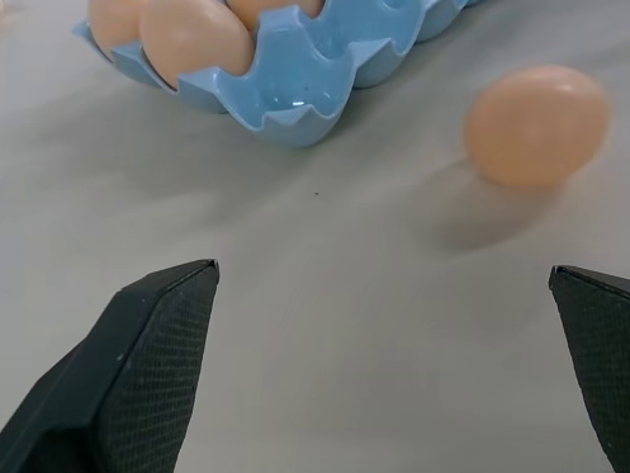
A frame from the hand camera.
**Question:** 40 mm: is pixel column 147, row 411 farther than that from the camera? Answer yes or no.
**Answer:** yes

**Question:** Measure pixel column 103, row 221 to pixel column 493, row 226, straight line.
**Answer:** About 154 mm, straight-line.

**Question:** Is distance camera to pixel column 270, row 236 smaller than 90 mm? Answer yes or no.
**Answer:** no

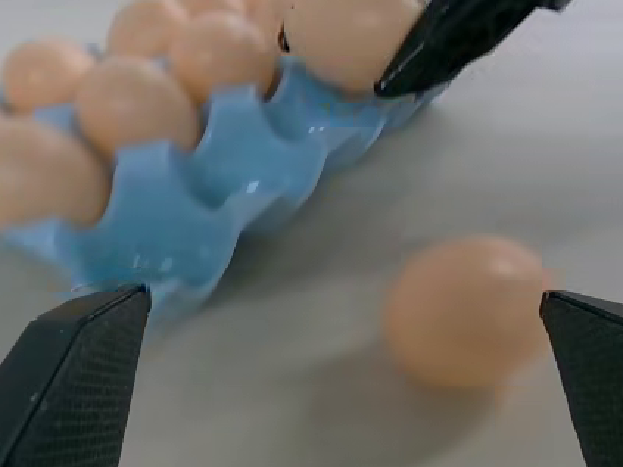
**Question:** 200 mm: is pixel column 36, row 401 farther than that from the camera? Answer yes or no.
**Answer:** no

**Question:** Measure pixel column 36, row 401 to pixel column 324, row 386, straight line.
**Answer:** About 114 mm, straight-line.

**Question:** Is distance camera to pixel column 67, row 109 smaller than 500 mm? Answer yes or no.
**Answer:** yes

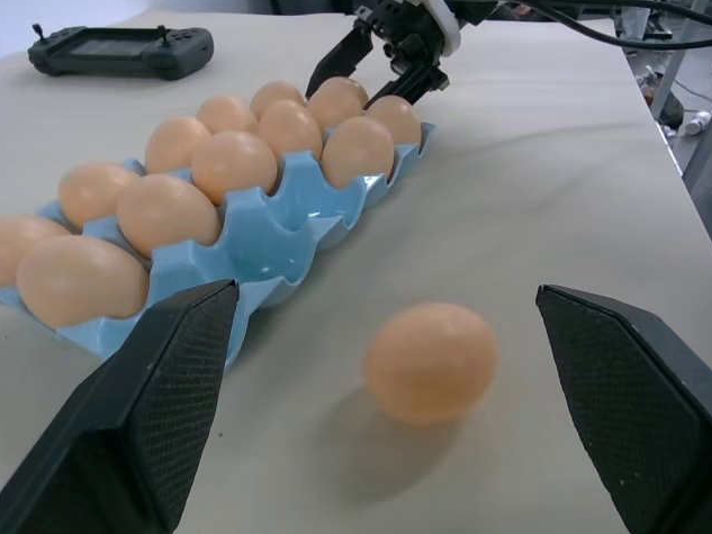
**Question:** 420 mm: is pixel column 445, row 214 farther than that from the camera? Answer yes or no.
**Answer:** no

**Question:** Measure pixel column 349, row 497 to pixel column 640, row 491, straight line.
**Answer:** About 101 mm, straight-line.

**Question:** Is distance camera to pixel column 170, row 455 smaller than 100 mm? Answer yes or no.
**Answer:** yes

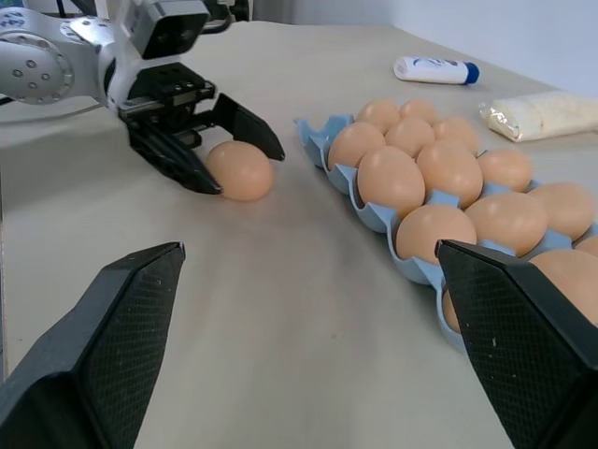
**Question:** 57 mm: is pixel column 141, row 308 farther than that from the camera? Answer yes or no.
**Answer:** yes

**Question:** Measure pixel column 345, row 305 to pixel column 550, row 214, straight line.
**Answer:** About 148 mm, straight-line.

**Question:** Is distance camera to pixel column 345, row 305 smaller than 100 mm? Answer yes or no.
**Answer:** no

